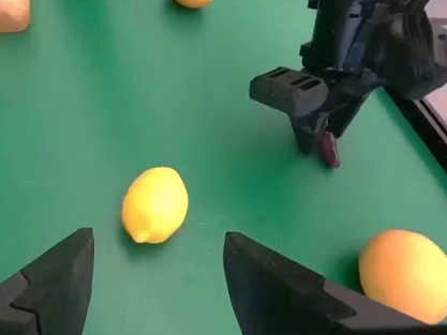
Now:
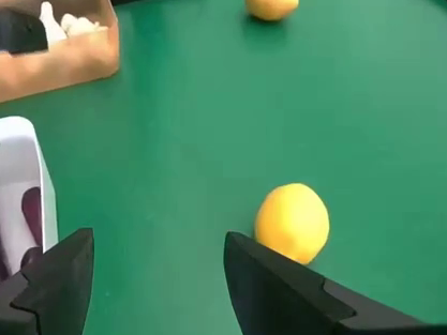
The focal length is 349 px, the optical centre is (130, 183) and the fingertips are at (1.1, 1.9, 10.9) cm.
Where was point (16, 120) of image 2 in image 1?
out of view
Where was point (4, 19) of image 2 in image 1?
out of view
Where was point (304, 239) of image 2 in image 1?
[162, 220]
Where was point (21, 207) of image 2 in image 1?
out of view
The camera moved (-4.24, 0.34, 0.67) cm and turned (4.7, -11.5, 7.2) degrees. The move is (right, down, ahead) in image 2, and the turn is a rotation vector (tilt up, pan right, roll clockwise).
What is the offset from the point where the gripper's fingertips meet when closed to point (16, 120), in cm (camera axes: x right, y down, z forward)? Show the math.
Same point in image 1: out of view, so can't triangulate
Estimated depth ≈ 30.0 cm
Right of the camera = (x − centre x) × depth / focal length = (16 − 130) × 30.0 / 349 = -9.8 cm
Down from the camera = (y − centre y) × depth / focal length = (120 − 183) × 30.0 / 349 = -5.4 cm
Offset = (right, down, depth) − fingertips = (-9.8, -5.4, 30.0) − (1.1, 1.9, 10.9) = (-10.9, -7.3, 19.1) cm
Between the fingers? no
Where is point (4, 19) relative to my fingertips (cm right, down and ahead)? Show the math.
Same point in image 1: out of view, so can't triangulate
Estimated depth ≈ 17.0 cm
Right of the camera = (x − centre x) × depth / focal length = (4 − 130) × 17.0 / 349 = -6.1 cm
Down from the camera = (y − centre y) × depth / focal length = (19 − 183) × 17.0 / 349 = -8.0 cm
Offset = (right, down, depth) − fingertips = (-6.1, -8.0, 17.0) − (1.1, 1.9, 10.9) = (-7.2, -9.9, 6.1) cm
Between the fingers? no
